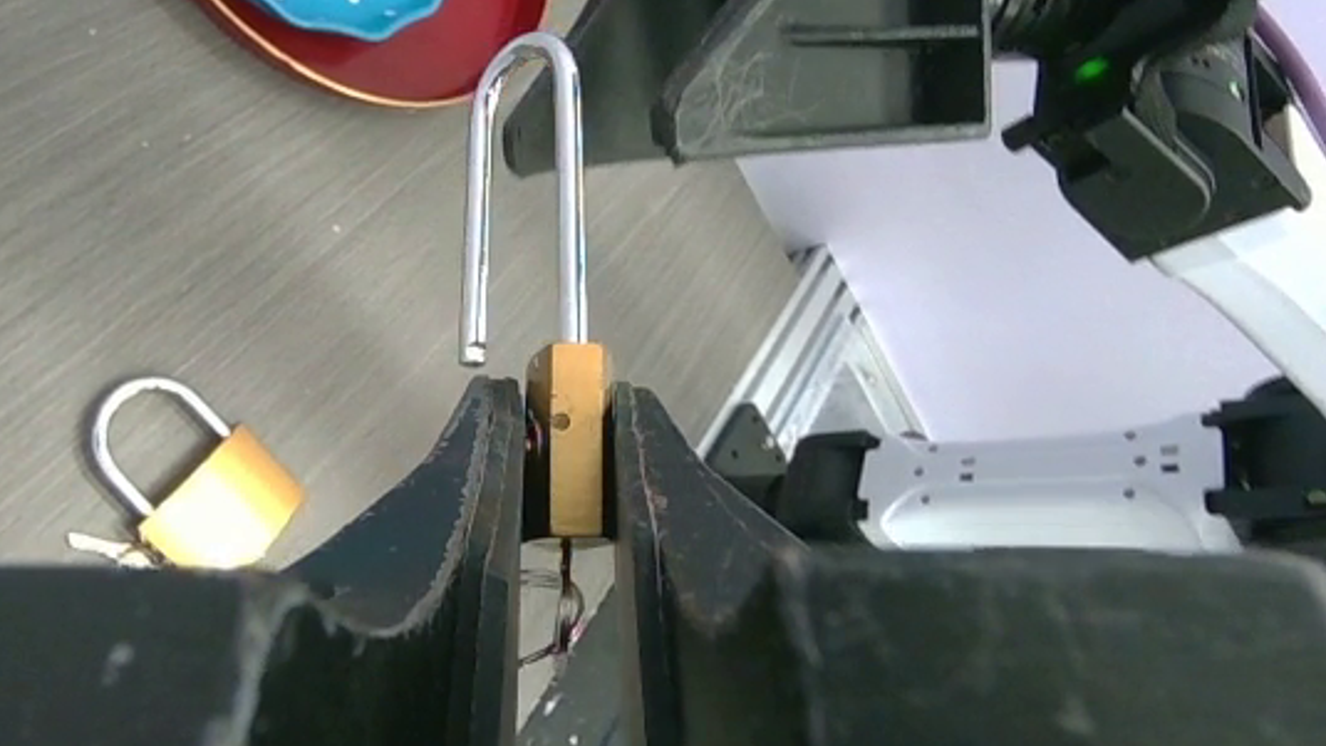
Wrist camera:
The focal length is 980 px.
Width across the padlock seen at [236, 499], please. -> 6.4 cm.
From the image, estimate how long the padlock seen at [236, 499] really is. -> 9.7 cm.
